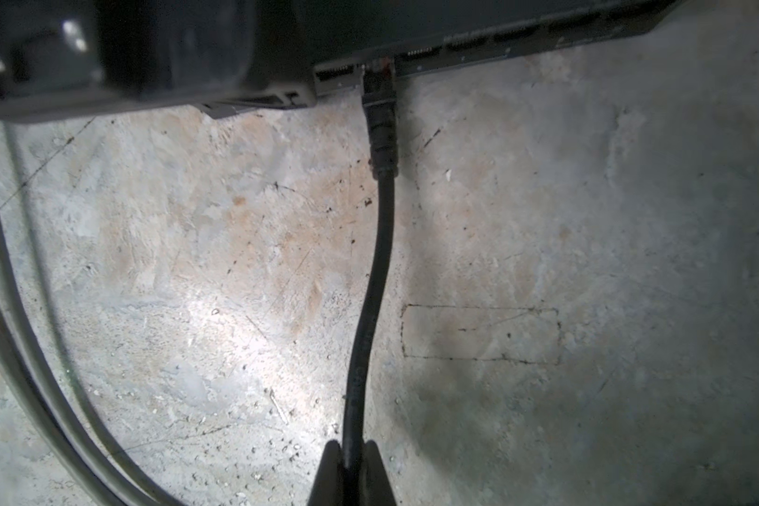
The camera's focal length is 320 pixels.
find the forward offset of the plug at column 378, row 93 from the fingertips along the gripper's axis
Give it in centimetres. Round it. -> 6 centimetres forward.
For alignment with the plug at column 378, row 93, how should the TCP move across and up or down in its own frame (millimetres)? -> Move the gripper 11 millimetres right and 91 millimetres up.
